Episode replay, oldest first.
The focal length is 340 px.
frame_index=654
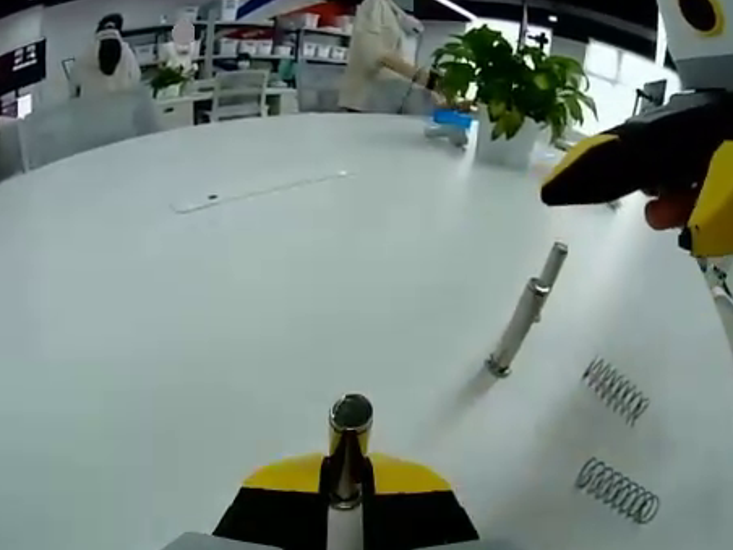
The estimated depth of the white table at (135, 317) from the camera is eighteen centimetres.
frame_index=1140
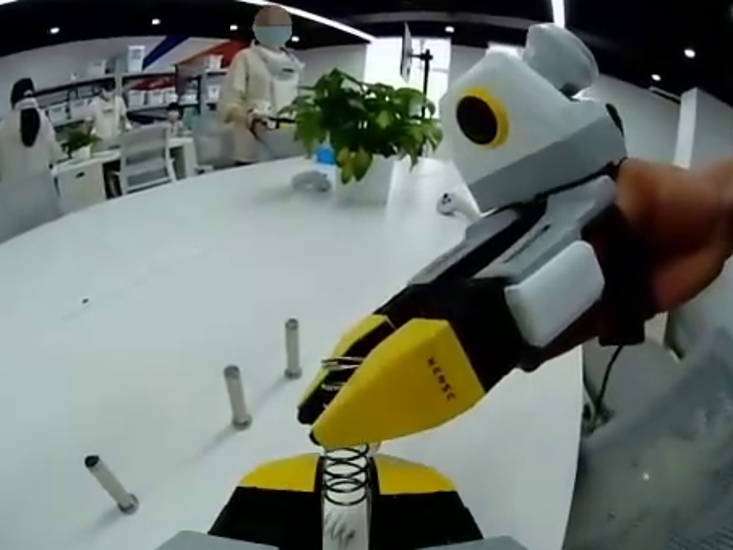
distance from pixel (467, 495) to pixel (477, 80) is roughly twenty-five centimetres
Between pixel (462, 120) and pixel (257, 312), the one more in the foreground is pixel (462, 120).
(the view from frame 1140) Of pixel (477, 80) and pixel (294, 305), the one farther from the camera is pixel (294, 305).
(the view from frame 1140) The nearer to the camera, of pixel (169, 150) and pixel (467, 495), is pixel (467, 495).
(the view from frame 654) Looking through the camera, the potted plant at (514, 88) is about sixty-one centimetres away.
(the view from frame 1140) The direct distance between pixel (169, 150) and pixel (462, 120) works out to three hundred seventeen centimetres.
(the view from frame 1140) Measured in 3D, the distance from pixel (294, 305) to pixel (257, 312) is five centimetres.
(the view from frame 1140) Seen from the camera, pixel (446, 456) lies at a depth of twenty-three centimetres.
